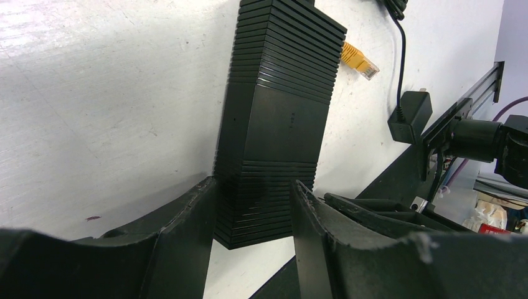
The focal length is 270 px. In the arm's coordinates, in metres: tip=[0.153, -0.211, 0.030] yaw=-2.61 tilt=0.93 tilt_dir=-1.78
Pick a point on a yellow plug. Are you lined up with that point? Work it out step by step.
Yellow plug: pixel (352, 57)
Going straight down, the gripper lands at: (253, 183)
Offset right in the picture ≈ 0.108 m
Offset up in the picture ≈ 0.073 m
Picture right, in the arm's axes = (cos(yaw), sin(yaw)) = (cos(-2.61), sin(-2.61)) = (-0.862, -0.507)
Picture up, in the arm's axes = (-sin(yaw), cos(yaw)) = (0.507, -0.862)
Move = offset right × picture right + offset up × picture up = 0.108 × (-0.862, -0.507) + 0.073 × (0.507, -0.862) = (-0.056, -0.118) m
New position = tip + move = (0.153, -0.211) + (-0.056, -0.118) = (0.097, -0.329) m
Distance to move = √((-0.056)² + (-0.118)²) = 0.131 m
Lined up (within 0.02 m)? 0.131 ≥ 0.02, so no
